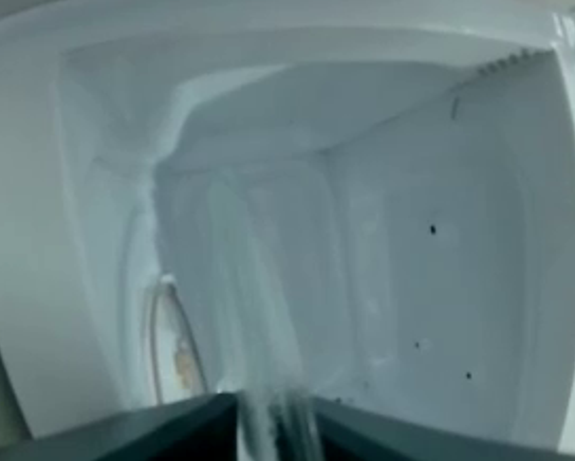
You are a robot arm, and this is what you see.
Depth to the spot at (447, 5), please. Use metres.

about 0.085 metres

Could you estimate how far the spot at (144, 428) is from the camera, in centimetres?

about 6.8 centimetres

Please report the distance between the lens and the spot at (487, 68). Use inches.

about 5.2 inches

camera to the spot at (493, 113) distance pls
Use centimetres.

about 15.0 centimetres

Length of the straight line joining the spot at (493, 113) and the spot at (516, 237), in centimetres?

about 6.5 centimetres

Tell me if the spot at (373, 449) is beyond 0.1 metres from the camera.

no

